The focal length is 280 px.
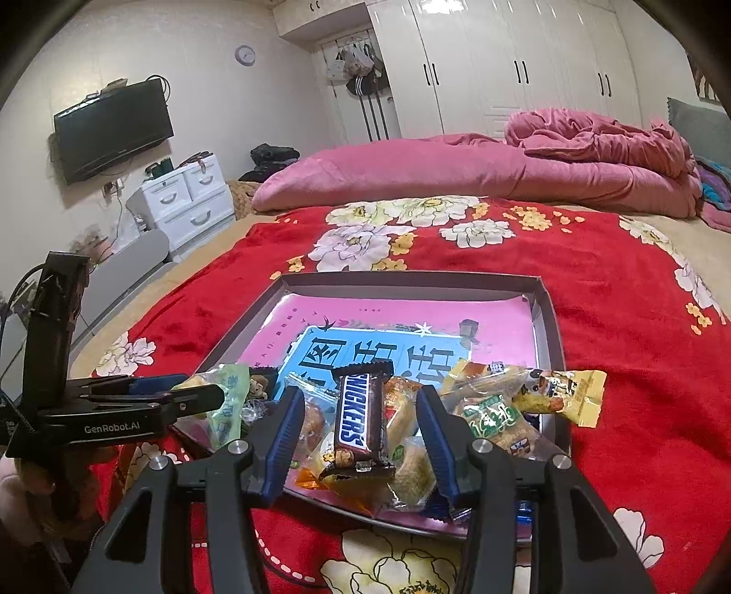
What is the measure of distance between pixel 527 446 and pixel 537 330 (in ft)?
0.451

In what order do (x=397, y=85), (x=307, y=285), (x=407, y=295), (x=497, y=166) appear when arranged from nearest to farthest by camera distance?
(x=407, y=295) < (x=307, y=285) < (x=497, y=166) < (x=397, y=85)

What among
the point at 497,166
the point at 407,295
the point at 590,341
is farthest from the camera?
the point at 497,166

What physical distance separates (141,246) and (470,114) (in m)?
2.553

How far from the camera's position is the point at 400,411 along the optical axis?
17.0 centimetres

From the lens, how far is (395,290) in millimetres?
298

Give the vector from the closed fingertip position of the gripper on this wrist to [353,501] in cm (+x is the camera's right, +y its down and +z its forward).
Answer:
(-0.6, 6.7, 0.6)

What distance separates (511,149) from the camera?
0.506 m

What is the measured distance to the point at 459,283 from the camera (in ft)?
0.879

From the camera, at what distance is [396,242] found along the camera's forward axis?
14.58 inches

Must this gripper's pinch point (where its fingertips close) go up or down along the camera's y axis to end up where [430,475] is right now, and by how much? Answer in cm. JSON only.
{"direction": "down", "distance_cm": 4.4}

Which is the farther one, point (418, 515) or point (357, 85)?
point (357, 85)

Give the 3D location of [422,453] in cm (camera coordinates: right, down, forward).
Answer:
(3.2, 7.1, 13.4)

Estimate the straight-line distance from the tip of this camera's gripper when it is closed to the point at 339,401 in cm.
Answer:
4.0

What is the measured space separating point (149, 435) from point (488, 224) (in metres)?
0.452

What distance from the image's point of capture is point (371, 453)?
0.439 feet

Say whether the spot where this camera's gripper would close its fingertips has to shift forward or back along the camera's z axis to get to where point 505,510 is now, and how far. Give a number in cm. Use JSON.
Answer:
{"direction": "back", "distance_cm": 8.0}

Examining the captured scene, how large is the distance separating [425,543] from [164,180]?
1681 mm

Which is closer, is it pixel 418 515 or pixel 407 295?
pixel 418 515

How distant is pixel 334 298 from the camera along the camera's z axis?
0.325 meters

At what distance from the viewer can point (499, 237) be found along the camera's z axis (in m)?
0.315

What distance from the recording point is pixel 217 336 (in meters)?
0.321

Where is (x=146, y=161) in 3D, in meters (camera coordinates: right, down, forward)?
(-1.339, -0.985, 1.140)

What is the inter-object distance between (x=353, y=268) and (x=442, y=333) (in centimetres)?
17.8

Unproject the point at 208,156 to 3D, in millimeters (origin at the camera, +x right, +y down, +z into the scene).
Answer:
(-915, -970, 1276)

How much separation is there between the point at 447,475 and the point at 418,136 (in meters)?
2.720

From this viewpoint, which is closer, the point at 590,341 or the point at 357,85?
the point at 590,341
